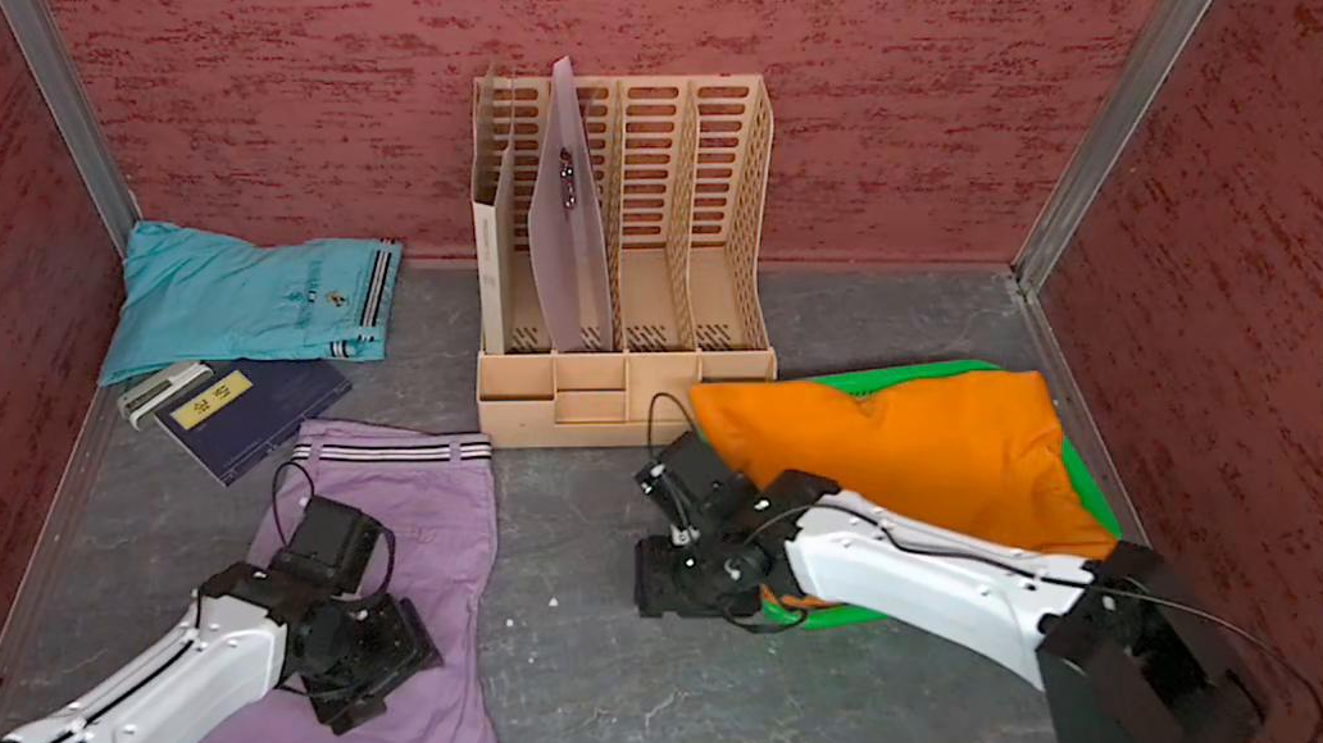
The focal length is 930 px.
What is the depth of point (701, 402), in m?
0.96
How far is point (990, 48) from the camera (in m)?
1.02
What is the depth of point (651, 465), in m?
0.72
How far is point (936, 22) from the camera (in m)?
0.99
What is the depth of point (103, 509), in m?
1.01
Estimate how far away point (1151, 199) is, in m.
1.04
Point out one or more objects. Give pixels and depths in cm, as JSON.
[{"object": "folded teal shirt", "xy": [189, 297], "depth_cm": 115.5}, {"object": "lilac paper folder", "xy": [572, 297], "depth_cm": 119.1}, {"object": "cardboard sheet in organizer", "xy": [494, 227], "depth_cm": 87.3}]
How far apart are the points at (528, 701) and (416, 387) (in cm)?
39.6
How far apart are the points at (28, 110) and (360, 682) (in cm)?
71.4
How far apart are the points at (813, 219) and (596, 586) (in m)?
0.57
